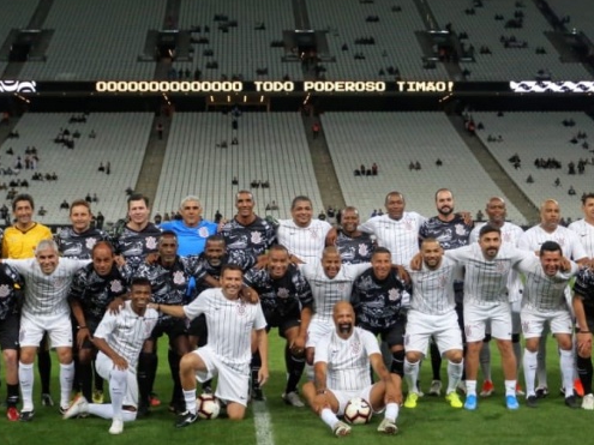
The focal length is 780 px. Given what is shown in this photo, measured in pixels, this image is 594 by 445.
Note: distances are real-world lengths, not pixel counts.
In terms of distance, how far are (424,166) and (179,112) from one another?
49.7 feet

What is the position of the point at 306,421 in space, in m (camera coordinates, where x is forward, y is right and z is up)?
(8.26, 0.11, -2.05)

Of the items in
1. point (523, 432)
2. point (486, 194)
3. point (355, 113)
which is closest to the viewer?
point (523, 432)

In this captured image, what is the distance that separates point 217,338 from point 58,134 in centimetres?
3806

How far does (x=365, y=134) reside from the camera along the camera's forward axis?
44474 millimetres

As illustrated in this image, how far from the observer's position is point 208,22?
49884mm

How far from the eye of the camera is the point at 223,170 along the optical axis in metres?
40.8

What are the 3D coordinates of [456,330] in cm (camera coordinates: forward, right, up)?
(912, 186, -125)

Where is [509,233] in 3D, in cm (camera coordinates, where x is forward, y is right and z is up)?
(1010, 277, -14)

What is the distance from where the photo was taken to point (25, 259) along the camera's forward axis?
29.8 ft

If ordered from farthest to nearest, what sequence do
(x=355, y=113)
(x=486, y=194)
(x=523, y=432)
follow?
(x=355, y=113) > (x=486, y=194) > (x=523, y=432)

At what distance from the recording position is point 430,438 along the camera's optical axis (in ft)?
25.0

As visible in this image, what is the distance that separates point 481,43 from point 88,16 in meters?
25.3

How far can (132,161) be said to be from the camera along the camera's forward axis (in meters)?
41.7

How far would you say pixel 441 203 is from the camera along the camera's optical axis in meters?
10.1

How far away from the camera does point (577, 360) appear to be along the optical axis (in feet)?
29.3

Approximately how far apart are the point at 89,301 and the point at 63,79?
37195 mm

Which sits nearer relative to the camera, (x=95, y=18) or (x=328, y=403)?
(x=328, y=403)

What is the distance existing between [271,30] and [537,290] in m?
42.4

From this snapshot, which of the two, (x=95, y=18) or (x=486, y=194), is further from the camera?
(x=95, y=18)

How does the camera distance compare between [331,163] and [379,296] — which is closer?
[379,296]

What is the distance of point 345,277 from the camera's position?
914cm

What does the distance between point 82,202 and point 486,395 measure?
17.5 ft
